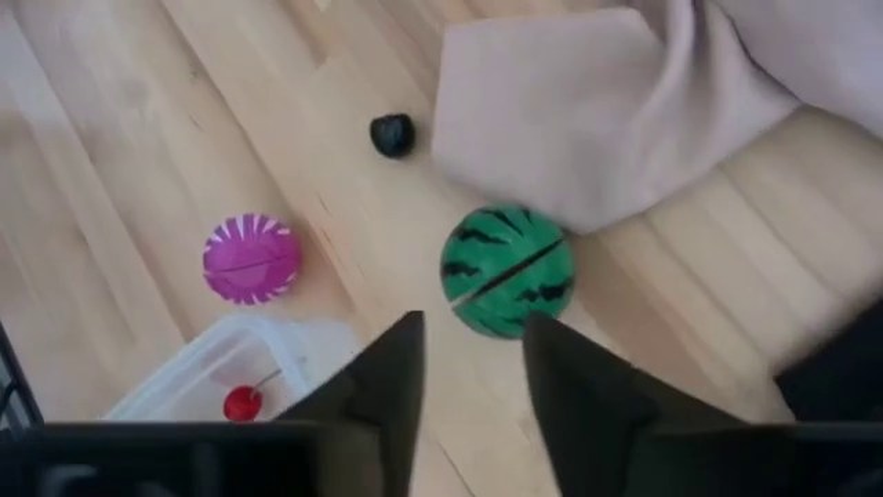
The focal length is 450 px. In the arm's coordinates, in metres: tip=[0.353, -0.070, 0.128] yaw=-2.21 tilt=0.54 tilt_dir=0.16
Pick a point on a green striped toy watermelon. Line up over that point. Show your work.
Green striped toy watermelon: pixel (507, 260)
Going straight down, the gripper lands at: (545, 298)
Offset right in the image ≈ -0.015 m
Offset up in the image ≈ 0.015 m
Image right, in the arm's axes = (cos(yaw), sin(yaw)) = (cos(-2.21), sin(-2.21)) = (-0.597, -0.803)
Image up, in the arm's axes = (-sin(yaw), cos(yaw)) = (0.803, -0.597)
Move = offset right × image right + offset up × image up = -0.015 × (-0.597, -0.803) + 0.015 × (0.803, -0.597) = (0.021, 0.003) m
Goal = tip + move = (0.353, -0.070) + (0.021, 0.003) = (0.374, -0.067) m
Distance to move = √(0.021² + 0.003²) = 0.021 m
Lined up already (within 0.02 m)? 0.021 ≥ 0.02, so no
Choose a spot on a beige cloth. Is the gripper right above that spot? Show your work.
Beige cloth: pixel (599, 102)
Going straight down, the gripper lands at: (545, 298)
Offset right in the image ≈ 0.020 m
Offset up in the image ≈ 0.085 m
Image right, in the arm's axes = (cos(yaw), sin(yaw)) = (cos(-2.21), sin(-2.21)) = (-0.597, -0.803)
Image up, in the arm's axes = (-sin(yaw), cos(yaw)) = (0.803, -0.597)
Move = offset right × image right + offset up × image up = 0.020 × (-0.597, -0.803) + 0.085 × (0.803, -0.597) = (0.056, -0.067) m
Goal = tip + move = (0.353, -0.070) + (0.056, -0.067) = (0.409, -0.137) m
Distance to move = √(0.056² + (-0.067)²) = 0.087 m
Lined up (within 0.02 m)? 0.087 ≥ 0.02, so no
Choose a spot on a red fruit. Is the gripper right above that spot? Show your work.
Red fruit: pixel (243, 401)
Going straight down, the gripper lands at: (545, 298)
Offset right in the image ≈ -0.198 m
Offset up in the image ≈ -0.077 m
Image right, in the arm's axes = (cos(yaw), sin(yaw)) = (cos(-2.21), sin(-2.21)) = (-0.597, -0.803)
Image up, in the arm's axes = (-sin(yaw), cos(yaw)) = (0.803, -0.597)
Move = offset right × image right + offset up × image up = -0.198 × (-0.597, -0.803) + (-0.077) × (0.803, -0.597) = (0.056, 0.205) m
Goal = tip + move = (0.353, -0.070) + (0.056, 0.205) = (0.409, 0.135) m
Distance to move = √(0.056² + 0.205²) = 0.213 m
Lined up (within 0.02 m)? 0.213 ≥ 0.02, so no
